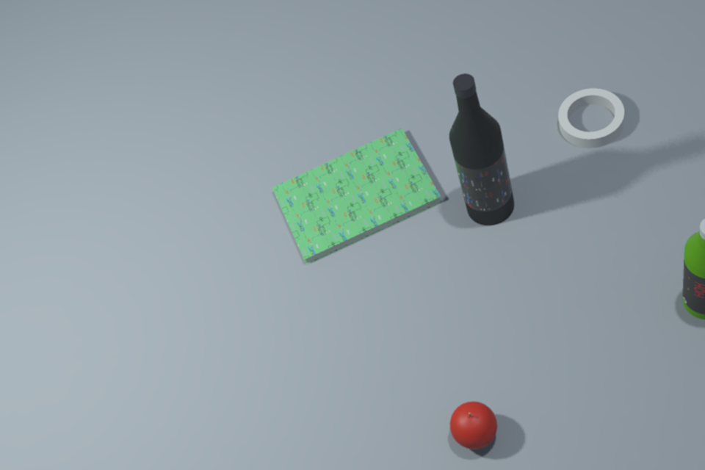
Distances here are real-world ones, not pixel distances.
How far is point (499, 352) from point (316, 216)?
1.275 ft

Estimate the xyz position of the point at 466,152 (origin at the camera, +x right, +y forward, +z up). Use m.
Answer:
(0.164, 1.578, 0.119)

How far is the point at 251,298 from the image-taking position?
1754 mm

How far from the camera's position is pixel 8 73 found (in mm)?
2179

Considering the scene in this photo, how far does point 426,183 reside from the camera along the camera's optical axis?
1.781 m

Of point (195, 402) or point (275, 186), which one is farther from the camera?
point (275, 186)

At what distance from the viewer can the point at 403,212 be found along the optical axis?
69.27 inches

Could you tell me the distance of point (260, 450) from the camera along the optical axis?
1.604 metres

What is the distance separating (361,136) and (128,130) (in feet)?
1.472

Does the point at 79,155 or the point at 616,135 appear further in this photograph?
the point at 79,155

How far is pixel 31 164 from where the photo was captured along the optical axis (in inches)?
79.84

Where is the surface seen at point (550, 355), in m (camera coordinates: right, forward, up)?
(0.285, 1.582, -0.174)

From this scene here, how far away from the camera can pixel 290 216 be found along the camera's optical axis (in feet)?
5.928

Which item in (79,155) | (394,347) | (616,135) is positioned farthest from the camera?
(79,155)

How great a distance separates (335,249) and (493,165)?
0.309m

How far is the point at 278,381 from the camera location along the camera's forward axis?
1.660m

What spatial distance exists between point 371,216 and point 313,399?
0.320 m
